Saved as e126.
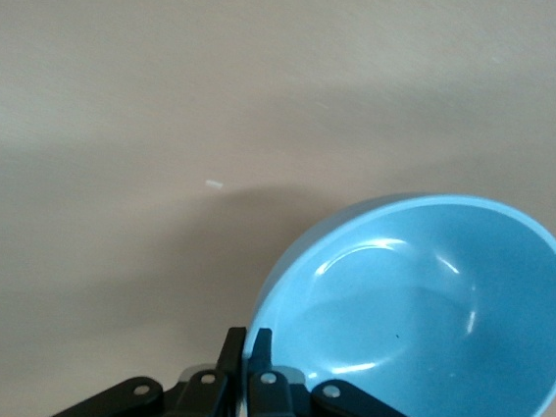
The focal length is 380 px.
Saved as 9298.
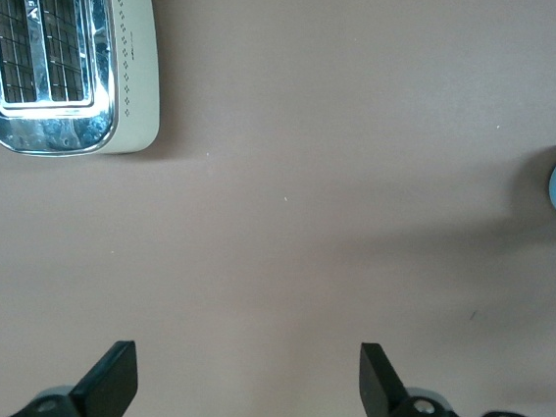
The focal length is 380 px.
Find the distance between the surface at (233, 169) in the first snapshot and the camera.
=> 8.6in
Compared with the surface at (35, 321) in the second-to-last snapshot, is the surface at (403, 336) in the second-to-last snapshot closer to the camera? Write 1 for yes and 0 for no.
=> 1
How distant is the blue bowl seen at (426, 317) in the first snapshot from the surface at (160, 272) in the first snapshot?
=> 5.9in
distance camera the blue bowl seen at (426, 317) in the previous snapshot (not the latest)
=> 7.4in
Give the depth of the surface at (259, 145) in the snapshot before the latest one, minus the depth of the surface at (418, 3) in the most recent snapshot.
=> -13.4in
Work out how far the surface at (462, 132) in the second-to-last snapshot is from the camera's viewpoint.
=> 9.1in
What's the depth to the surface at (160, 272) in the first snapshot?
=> 8.9in
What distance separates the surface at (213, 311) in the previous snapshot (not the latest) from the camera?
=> 9.3in
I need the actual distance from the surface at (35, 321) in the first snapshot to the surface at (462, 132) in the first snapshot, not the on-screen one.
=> 11.1in
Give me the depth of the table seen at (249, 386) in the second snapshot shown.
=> 25.8in
